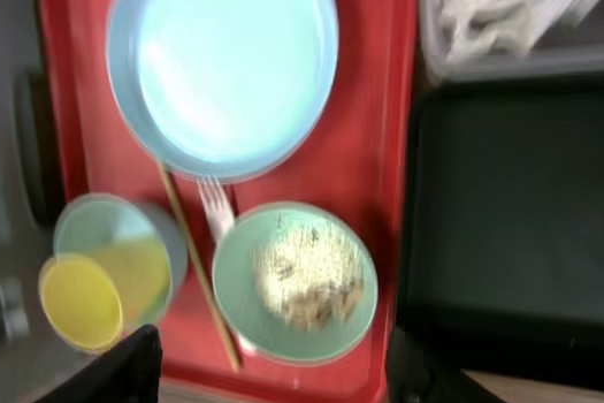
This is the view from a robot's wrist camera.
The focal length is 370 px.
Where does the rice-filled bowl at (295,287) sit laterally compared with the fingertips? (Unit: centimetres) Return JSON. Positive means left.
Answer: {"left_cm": -1.7}
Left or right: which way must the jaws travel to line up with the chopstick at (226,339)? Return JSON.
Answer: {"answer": "left"}
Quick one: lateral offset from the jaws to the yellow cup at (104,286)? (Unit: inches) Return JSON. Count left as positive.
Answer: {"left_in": 5.0}
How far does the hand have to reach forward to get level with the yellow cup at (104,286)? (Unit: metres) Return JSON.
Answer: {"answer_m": 0.155}
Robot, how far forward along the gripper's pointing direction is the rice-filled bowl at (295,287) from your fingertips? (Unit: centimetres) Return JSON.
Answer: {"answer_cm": 17.6}
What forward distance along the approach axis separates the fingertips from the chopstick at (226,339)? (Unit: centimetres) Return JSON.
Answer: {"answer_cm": 18.8}
